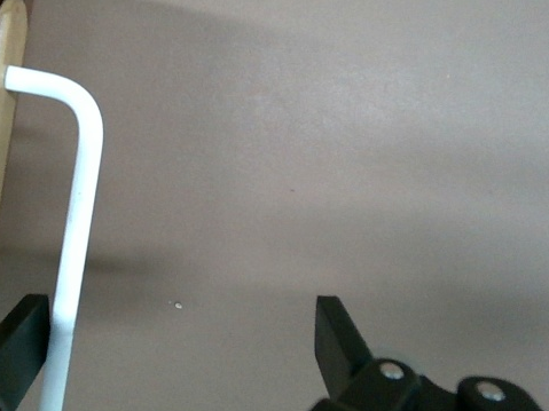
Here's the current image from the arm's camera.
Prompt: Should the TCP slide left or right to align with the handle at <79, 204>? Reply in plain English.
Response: Relative to the gripper, the handle at <79, 204> is on the left.

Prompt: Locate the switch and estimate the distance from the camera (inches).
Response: I don't see any switch in this image.

